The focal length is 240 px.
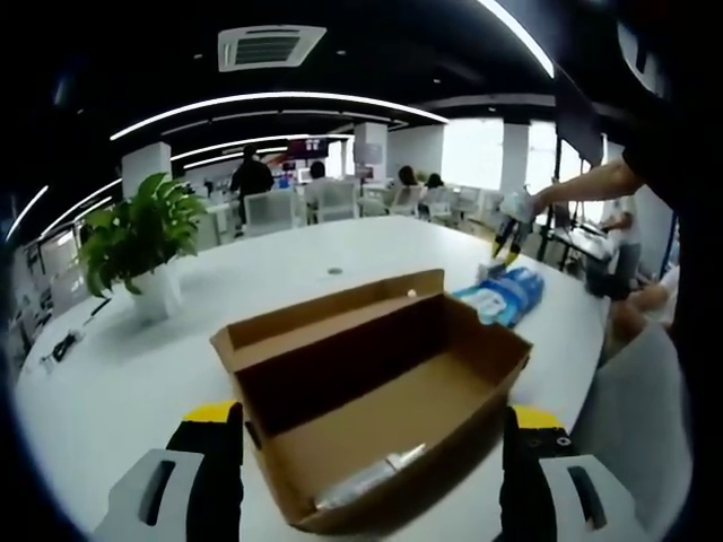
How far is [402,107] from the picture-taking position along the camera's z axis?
3.611m

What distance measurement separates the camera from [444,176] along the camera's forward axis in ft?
15.866

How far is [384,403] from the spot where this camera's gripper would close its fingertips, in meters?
0.171

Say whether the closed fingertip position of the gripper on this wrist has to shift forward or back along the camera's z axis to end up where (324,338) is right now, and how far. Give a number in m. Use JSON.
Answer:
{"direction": "forward", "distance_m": 0.123}

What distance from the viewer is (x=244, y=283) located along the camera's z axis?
0.561 meters

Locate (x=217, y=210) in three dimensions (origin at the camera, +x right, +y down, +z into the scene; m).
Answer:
(-2.084, -1.149, 2.527)

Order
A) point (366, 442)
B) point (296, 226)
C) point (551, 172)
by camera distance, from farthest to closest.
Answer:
point (551, 172) → point (296, 226) → point (366, 442)

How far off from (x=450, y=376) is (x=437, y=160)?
5749mm

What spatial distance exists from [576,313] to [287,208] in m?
2.114

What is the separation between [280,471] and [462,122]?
5860 millimetres

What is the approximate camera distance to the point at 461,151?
4.289m

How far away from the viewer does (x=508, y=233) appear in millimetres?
532

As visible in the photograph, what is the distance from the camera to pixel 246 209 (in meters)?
1.744

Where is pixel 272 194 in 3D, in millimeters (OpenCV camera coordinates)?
(-865, -871, 1774)

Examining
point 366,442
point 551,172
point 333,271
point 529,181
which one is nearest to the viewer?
point 366,442

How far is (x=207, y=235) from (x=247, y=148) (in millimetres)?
1185

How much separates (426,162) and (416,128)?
1015mm

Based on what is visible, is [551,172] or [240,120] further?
[240,120]

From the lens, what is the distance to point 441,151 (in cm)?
464.6

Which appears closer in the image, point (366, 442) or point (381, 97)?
point (366, 442)

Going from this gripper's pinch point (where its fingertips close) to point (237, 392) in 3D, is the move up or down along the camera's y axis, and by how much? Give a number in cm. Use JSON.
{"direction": "down", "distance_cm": 3.5}

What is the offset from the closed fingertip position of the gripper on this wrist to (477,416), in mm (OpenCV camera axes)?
(95, 57, 57)

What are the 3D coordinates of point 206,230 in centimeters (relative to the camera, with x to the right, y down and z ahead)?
(-210.7, -82.8, 237.1)

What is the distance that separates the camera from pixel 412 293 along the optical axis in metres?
0.398

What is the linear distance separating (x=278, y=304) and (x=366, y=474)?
0.391 m

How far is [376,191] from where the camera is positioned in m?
3.640

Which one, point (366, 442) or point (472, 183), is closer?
point (366, 442)
